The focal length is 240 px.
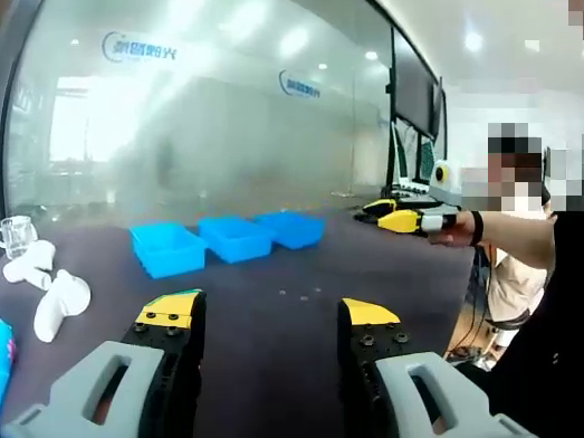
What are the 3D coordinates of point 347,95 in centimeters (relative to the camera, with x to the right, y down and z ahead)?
(30.5, -63.8, 109.6)

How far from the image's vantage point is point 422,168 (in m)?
1.33

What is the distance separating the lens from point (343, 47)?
1002 mm

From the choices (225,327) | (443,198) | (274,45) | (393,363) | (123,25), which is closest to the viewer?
(393,363)

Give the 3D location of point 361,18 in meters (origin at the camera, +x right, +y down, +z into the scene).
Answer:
(0.486, -1.271, 1.067)

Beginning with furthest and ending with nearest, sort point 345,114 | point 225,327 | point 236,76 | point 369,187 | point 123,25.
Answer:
point 369,187 → point 345,114 → point 236,76 → point 123,25 → point 225,327

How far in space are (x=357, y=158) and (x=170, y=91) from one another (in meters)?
1.01

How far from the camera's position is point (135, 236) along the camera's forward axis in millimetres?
387

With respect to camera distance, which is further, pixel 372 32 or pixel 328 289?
pixel 372 32

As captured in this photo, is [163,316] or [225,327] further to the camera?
[225,327]

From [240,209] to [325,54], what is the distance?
0.83 metres

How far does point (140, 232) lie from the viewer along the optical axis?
439 millimetres

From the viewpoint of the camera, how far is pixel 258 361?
222mm

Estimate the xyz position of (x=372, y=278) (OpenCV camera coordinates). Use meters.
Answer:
(0.158, 0.119, 0.436)

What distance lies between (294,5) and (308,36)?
17.4 centimetres

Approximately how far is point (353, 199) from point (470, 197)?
1021 mm

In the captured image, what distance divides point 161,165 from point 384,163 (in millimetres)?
1385

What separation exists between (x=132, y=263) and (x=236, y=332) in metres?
0.28

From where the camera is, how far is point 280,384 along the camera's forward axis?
19.1 centimetres

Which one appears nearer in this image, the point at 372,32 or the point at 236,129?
the point at 236,129

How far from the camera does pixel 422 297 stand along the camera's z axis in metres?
0.36

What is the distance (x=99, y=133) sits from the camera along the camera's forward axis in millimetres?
439

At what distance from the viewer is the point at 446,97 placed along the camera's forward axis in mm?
2492
